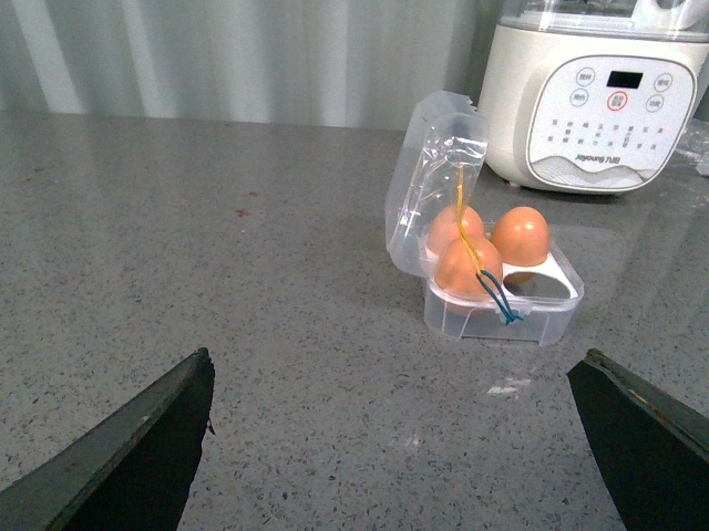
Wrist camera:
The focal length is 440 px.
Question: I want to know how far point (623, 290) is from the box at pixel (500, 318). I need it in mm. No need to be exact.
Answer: 146

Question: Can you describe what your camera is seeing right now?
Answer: An open clear plastic container holding brown eggs sits on a speckled grey surface near a white kitchen appliance, with two dark gripper fingers in the foreground.

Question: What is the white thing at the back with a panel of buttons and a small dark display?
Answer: It's a countertop kitchen appliance with a clear top.

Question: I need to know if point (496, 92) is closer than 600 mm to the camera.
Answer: Yes.

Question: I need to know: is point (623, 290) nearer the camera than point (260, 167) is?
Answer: Yes.

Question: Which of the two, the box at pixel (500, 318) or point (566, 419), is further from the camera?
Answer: box at pixel (500, 318)

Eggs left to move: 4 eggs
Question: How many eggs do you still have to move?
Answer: 4 eggs

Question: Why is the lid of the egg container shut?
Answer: It isn't shut; the lid is open.

